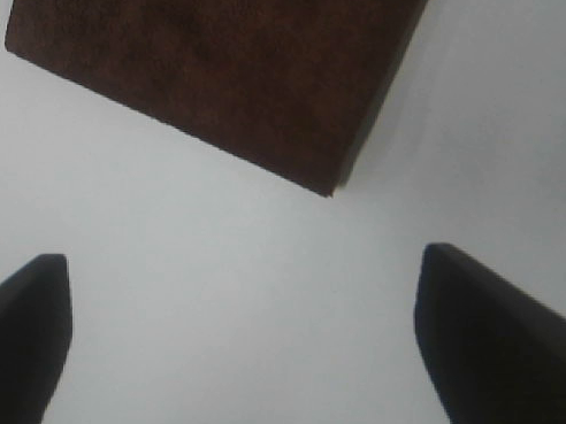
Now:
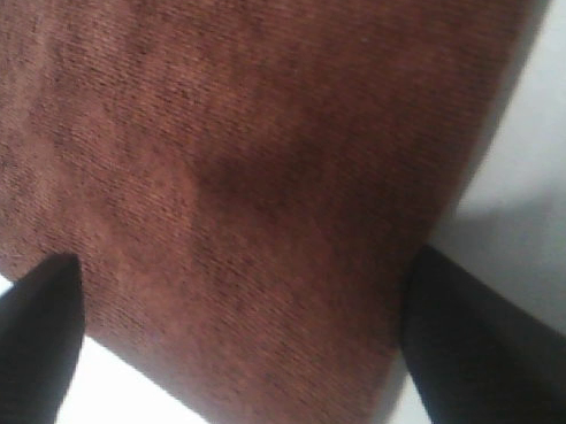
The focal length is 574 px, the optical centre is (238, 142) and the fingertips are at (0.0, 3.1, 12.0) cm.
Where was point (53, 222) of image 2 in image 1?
[135, 32]
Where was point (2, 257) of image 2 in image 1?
[83, 63]
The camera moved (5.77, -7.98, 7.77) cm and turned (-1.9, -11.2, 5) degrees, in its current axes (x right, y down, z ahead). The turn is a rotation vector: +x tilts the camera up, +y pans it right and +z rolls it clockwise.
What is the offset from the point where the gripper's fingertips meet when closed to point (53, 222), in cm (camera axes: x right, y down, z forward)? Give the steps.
In image 1: (135, 32)
Lens distortion: small
With the camera's turn undone = (135, 32) rotated by (1.9, 11.2, -5) degrees = (238, 19)
Parallax in y = 19 - 222 = -203 px
Pixels from centre = 19 - 142 = -123 px
Depth = (focal length × move down - pixels from centre × move ahead) / parallax = (574 × (-7.98) - (-123) × 7.77) / (-203) = (-4580.52 - (-955.71)) / (-203) = -3624.81 / (-203) = 17.9 cm
Right of the camera = (x - centre x) × depth / focal length = (53 - 238) × 17.9 / 574 = -5.8 cm
Down from the camera = (y - centre y) × depth / focal length = (222 - 142) × 17.9 / 574 = 2.5 cm
From the fingertips = (right, down, depth) - fingertips = (-5.8, 2.5, 17.9) - (0.0, 3.1, 12.0) = (-5.8, -0.6, 5.9) cm
Would the fingertips close on that exact spot? no
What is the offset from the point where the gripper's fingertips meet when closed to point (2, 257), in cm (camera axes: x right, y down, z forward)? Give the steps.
In image 1: (83, 63)
Lens distortion: small
With the camera's turn undone = (83, 63) rotated by (1.9, 11.2, -5) degrees = (191, 55)
Parallax in y = 55 - 257 = -202 px
Pixels from centre = 55 - 142 = -87 px
Depth = (focal length × move down - pixels from centre × move ahead) / parallax = (574 × (-7.98) - (-87) × 7.77) / (-202) = (-4580.52 - (-675.99)) / (-202) = -3904.53 / (-202) = 19.3 cm
Right of the camera = (x - centre x) × depth / focal length = (2 - 238) × 19.3 / 574 = -7.9 cm
Down from the camera = (y - centre y) × depth / focal length = (257 - 142) × 19.3 / 574 = 3.9 cm
From the fingertips = (right, down, depth) - fingertips = (-7.9, 3.9, 19.3) - (0.0, 3.1, 12.0) = (-7.9, 0.8, 7.3) cm
Would the fingertips close on that exact spot? no
